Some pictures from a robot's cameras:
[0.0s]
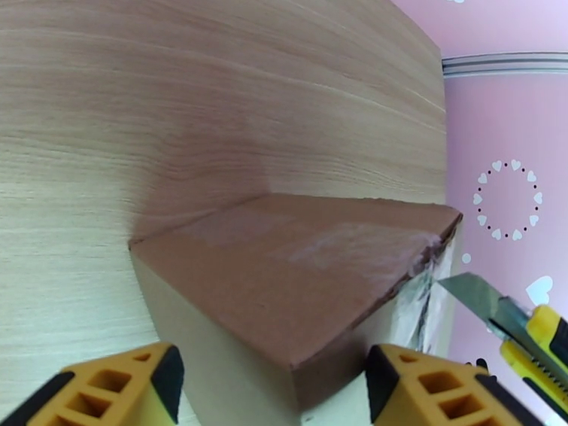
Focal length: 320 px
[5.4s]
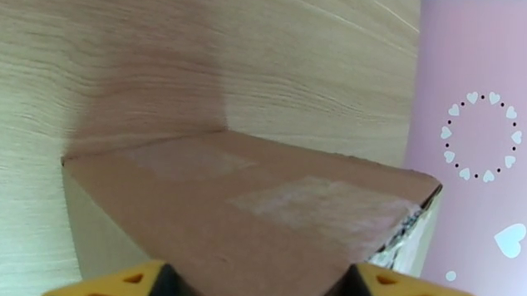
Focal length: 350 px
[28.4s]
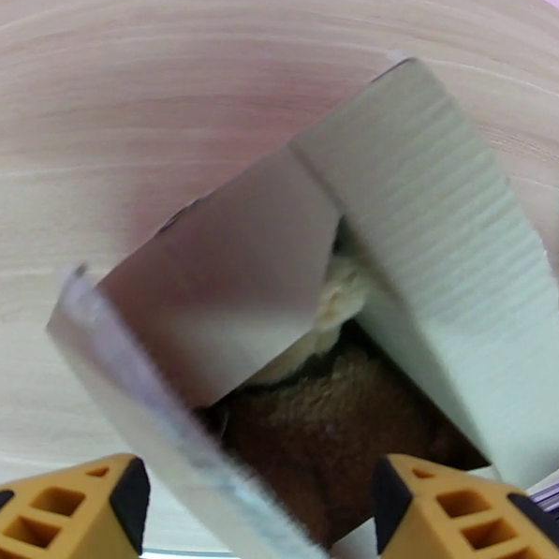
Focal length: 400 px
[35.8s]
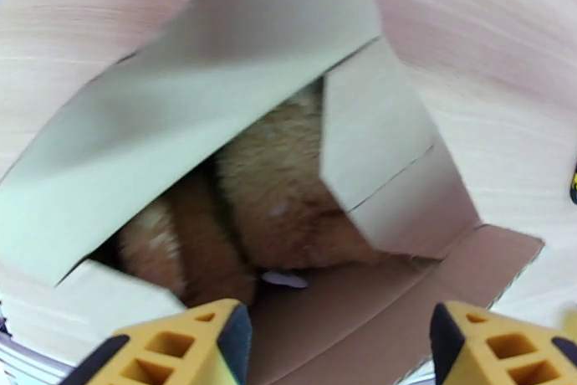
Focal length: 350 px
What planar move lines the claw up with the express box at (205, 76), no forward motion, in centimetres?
left by 5.3 / up by 4.9

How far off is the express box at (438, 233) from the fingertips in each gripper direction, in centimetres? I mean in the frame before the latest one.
right by 7.5 / up by 3.2 / forward by 8.8

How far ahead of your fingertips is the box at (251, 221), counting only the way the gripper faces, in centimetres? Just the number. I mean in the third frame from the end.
3.0

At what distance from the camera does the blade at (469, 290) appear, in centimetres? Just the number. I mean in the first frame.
9.4

